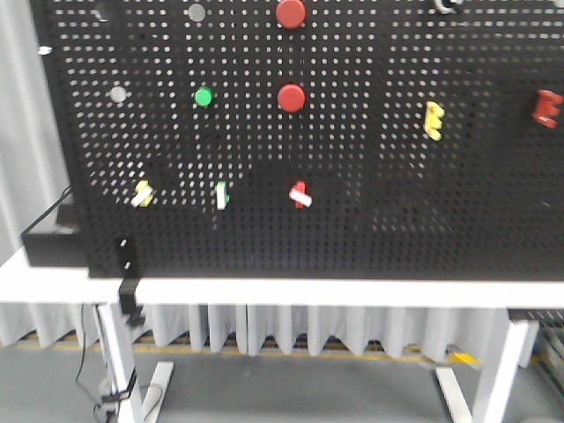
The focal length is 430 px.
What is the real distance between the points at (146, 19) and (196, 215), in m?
0.31
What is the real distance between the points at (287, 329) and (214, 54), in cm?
126.9
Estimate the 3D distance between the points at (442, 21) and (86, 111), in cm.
54.3
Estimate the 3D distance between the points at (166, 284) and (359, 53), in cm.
50.7
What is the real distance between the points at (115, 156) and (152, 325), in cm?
132.0
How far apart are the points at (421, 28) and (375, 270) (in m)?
0.41
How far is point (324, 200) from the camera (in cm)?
72.4
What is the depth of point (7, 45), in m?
1.36
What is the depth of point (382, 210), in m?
0.73
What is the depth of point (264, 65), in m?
0.63
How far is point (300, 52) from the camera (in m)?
0.62
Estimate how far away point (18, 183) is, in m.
1.51
